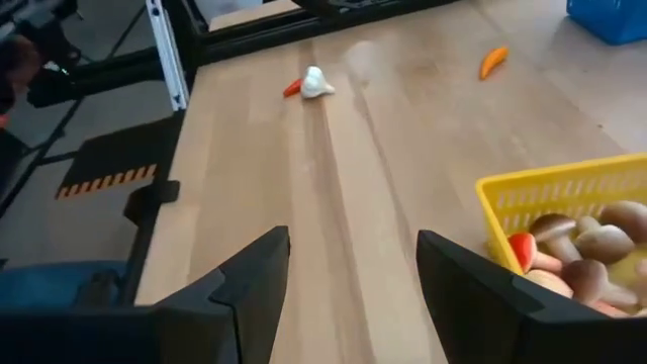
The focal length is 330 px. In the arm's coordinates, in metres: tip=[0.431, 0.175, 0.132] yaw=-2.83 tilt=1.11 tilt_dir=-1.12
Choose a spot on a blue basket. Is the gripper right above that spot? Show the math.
Blue basket: pixel (614, 18)
Spot straight below the gripper: (399, 352)
Offset right in the image ~ 0.265 m
Offset up in the image ~ 0.293 m
Image right, in the arm's axes = (cos(yaw), sin(yaw)) = (cos(-2.83), sin(-2.83)) = (-0.952, -0.307)
Image up, in the arm's axes = (-sin(yaw), cos(yaw)) = (0.307, -0.952)
Move = offset right * image right + offset up * image up = 0.265 * (-0.952, -0.307) + 0.293 * (0.307, -0.952) = (-0.162, -0.360) m
New position = tip + move = (0.431, 0.175) + (-0.162, -0.360) = (0.269, -0.185) m
Length of the move = sqrt((-0.162)**2 + (-0.360)**2) = 0.395 m
Lined up (within 0.02 m)? 0.395 >= 0.02, so no
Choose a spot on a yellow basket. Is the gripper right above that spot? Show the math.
Yellow basket: pixel (569, 190)
Spot straight below the gripper: (399, 352)
Offset right in the image ~ 0.124 m
Offset up in the image ~ 0.080 m
Image right, in the arm's axes = (cos(yaw), sin(yaw)) = (cos(-2.83), sin(-2.83)) = (-0.952, -0.307)
Image up, in the arm's axes = (-sin(yaw), cos(yaw)) = (0.307, -0.952)
Move = offset right * image right + offset up * image up = 0.124 * (-0.952, -0.307) + 0.080 * (0.307, -0.952) = (-0.093, -0.114) m
New position = tip + move = (0.431, 0.175) + (-0.093, -0.114) = (0.338, 0.061) m
Length of the move = sqrt((-0.093)**2 + (-0.114)**2) = 0.147 m
Lined up (within 0.02 m)? 0.147 >= 0.02, so no
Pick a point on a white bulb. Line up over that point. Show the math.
White bulb: pixel (315, 87)
Spot straight below the gripper: (399, 352)
Offset right in the image ~ -0.053 m
Offset up in the image ~ 0.287 m
Image right, in the arm's axes = (cos(yaw), sin(yaw)) = (cos(-2.83), sin(-2.83)) = (-0.952, -0.307)
Image up, in the arm's axes = (-sin(yaw), cos(yaw)) = (0.307, -0.952)
Move = offset right * image right + offset up * image up = -0.053 * (-0.952, -0.307) + 0.287 * (0.307, -0.952) = (0.139, -0.257) m
New position = tip + move = (0.431, 0.175) + (0.139, -0.257) = (0.570, -0.082) m
Length of the move = sqrt(0.139**2 + (-0.257)**2) = 0.292 m
Lined up before the move (within 0.02 m)? 0.292 >= 0.02, so no
